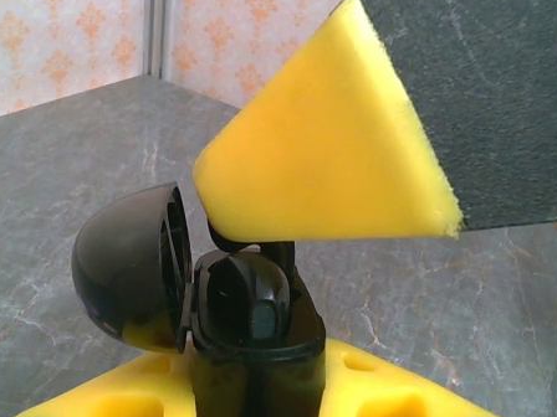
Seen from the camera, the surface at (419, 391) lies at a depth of seven centimetres.
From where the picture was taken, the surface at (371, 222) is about seven centimetres away.
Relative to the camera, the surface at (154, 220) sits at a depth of seven centimetres.
